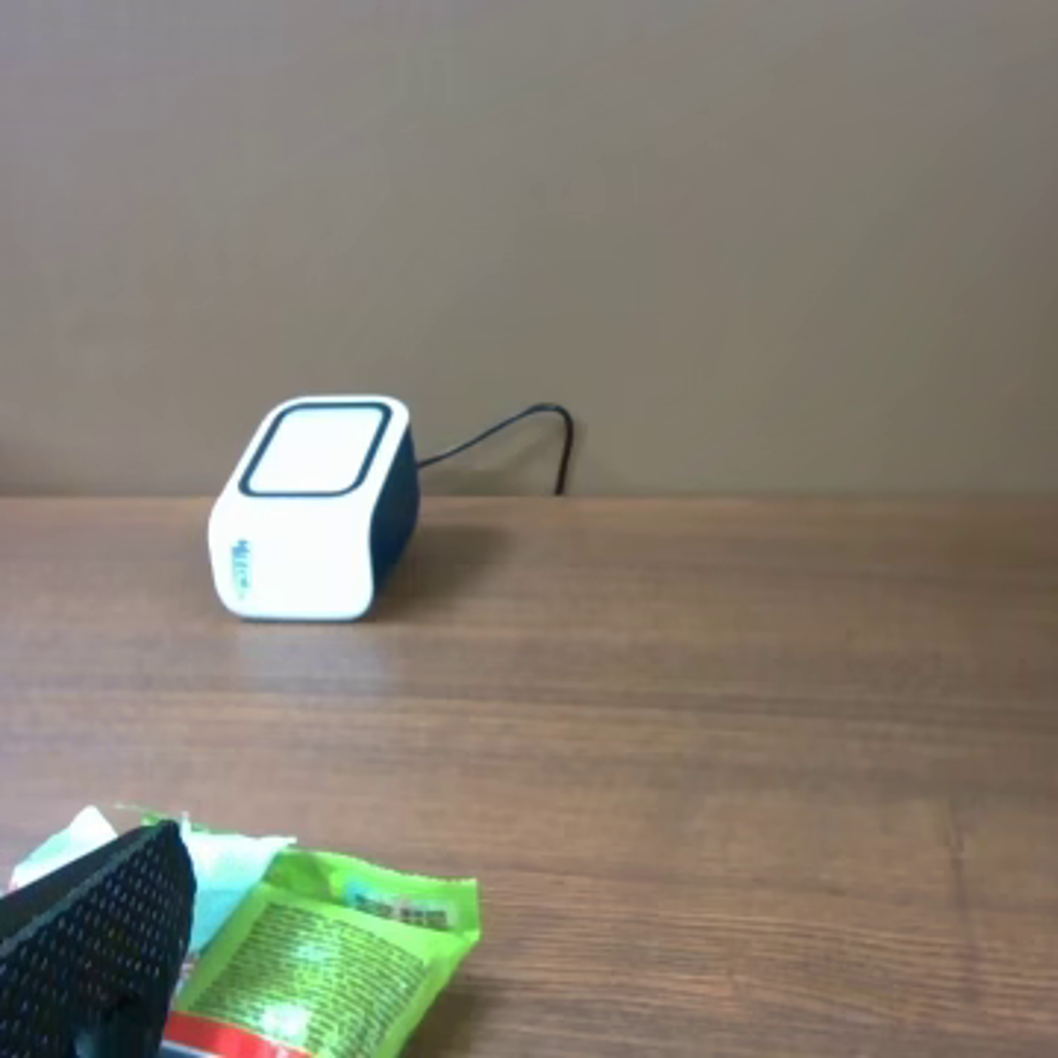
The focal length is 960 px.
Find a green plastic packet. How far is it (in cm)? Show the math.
Location: (336, 953)
Edges: (209, 946), (441, 984)
Span in pixels = √((441 - 209)² + (984 - 946)²) = 235 px
Physical span ≈ 6.5 cm
Depth = focal length · physical span / span in pixels = 960 · 6.5 / 235 = 26.6 cm
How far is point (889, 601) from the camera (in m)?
0.496
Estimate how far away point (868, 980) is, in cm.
29.5
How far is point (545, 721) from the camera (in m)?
0.419
